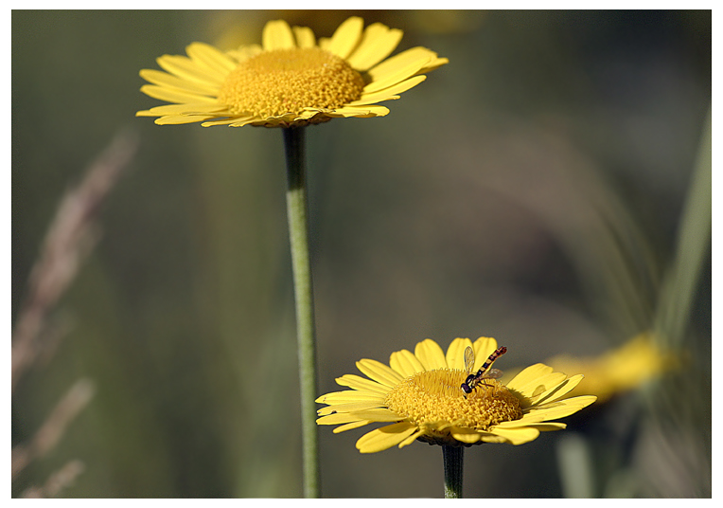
Prompt: Find the depth of the blurred grass blade located at (688, 249). Report lengths in mm. Tell me briefly.
Response: Estimated at 140 mm.

Prompt: Find the depth of the yellow flower located at (287, 77). Report lengths in mm. Tell me briefly.
Response: Estimated at 109 mm.

Prompt: Find the depth of the green stem located at (302, 300). Report lengths in mm. Tell me briefly.
Response: Estimated at 104 mm.

Prompt: Find the depth of the yellow disc floret located at (290, 83). Report lengths in mm. Tell me briefly.
Response: Estimated at 108 mm.

Prompt: Find the depth of pixel (159, 413). Report lengths in mm. Tell me briefly.
Response: Estimated at 183 mm.

Prompt: Find the depth of pixel (631, 287). Report lengths in mm. Tell me briefly.
Response: Estimated at 143 mm.

Prompt: Estimate the real-world distance between the blurred grass blade located at (688, 249) and the green stem located at (302, 300). Report lengths in mm. Tell me briefly.
Response: It's about 65 mm.

